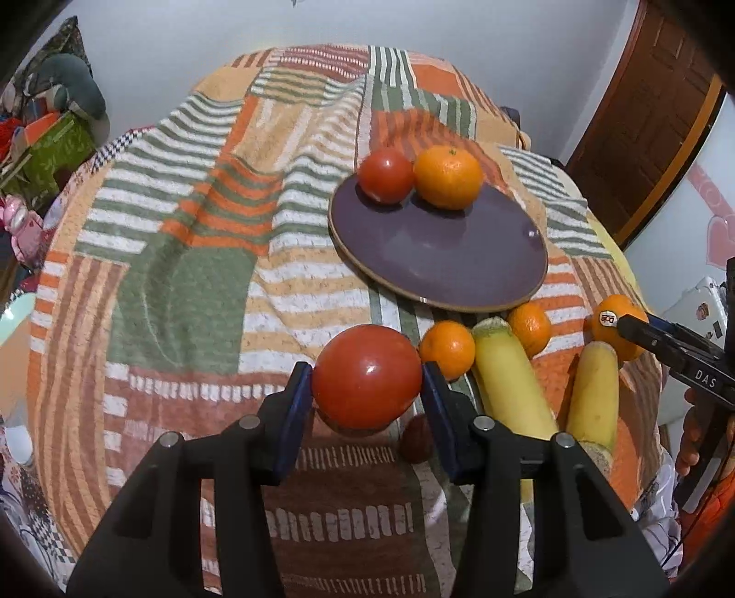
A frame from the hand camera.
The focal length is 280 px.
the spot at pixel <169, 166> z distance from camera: 9 in
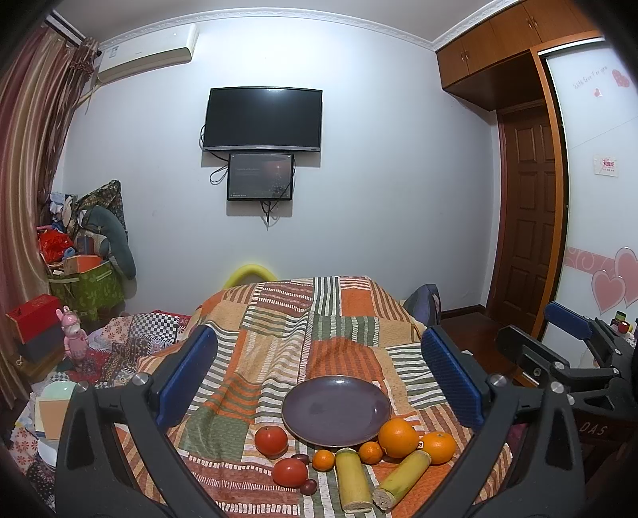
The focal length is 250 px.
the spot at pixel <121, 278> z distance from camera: 51 in
